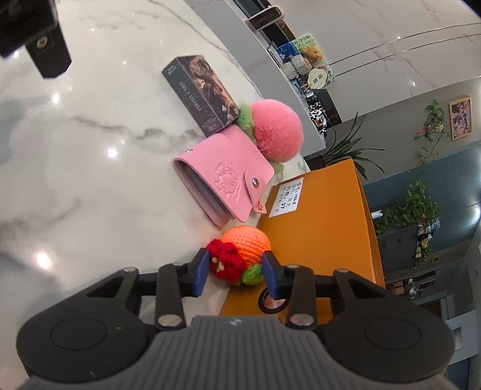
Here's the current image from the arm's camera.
Not the length, the width: how wide is the pink fluffy peach plush at (275, 132)? Tell me briefly.
=> Roughly 8.1 cm.
How far is the dark photo-card box at (201, 93) from where the picture was taken? Answer in a sentence.
=> The dark photo-card box at (201, 93) sits about 19.4 cm away.
When you look at this photo, can you tell me which of the two, the pink fluffy peach plush at (275, 132) or the orange box at (321, 227), is positioned farther away from the camera that took it? Answer in a sentence.
=> The pink fluffy peach plush lies farther out.
